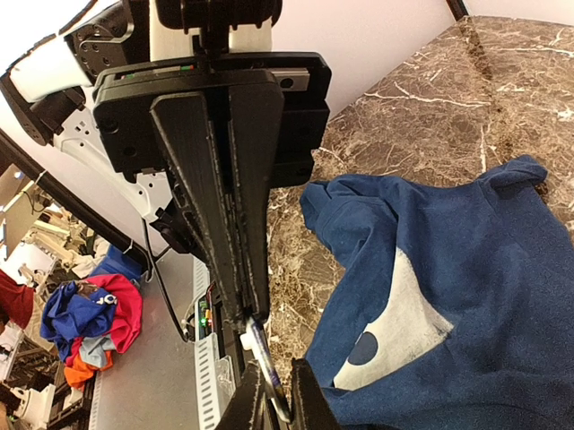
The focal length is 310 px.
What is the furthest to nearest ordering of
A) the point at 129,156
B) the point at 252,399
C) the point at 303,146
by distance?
the point at 303,146, the point at 129,156, the point at 252,399

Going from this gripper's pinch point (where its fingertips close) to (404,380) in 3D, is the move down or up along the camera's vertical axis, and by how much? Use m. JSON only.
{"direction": "down", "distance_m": 0.047}

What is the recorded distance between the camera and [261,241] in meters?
0.09

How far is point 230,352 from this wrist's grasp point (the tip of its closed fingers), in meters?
0.31

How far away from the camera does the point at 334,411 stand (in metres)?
0.15

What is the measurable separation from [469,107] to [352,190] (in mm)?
220

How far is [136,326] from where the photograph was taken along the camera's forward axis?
56.3 centimetres

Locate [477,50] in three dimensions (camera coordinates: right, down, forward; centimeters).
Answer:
(35.9, -29.8, 42.0)

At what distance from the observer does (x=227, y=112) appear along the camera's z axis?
0.10 meters

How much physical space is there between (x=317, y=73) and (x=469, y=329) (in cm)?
19.7

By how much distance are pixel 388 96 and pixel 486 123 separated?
0.23 metres

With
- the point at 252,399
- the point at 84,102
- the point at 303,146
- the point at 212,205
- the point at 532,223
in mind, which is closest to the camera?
the point at 252,399

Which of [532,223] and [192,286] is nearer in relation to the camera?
[532,223]

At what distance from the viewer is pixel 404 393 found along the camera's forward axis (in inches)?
5.77

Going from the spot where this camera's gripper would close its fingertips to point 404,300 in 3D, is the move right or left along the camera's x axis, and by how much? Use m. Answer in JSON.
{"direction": "right", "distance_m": 0.092}

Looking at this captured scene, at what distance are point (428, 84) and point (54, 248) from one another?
1.36 m

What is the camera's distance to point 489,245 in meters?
0.21

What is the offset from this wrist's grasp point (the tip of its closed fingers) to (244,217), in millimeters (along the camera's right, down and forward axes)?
(-11, -51, 1)

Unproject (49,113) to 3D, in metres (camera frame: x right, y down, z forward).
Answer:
(-0.296, -0.132, 0.305)

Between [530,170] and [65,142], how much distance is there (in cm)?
53.4

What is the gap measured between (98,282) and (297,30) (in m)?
0.70

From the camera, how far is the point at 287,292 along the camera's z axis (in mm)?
377

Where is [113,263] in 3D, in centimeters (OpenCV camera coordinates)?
(-40.6, 11.8, 67.2)

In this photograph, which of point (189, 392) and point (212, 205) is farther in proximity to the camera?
point (189, 392)

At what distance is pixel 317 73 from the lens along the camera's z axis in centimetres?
12.9

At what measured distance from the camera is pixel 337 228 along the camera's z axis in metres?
0.31
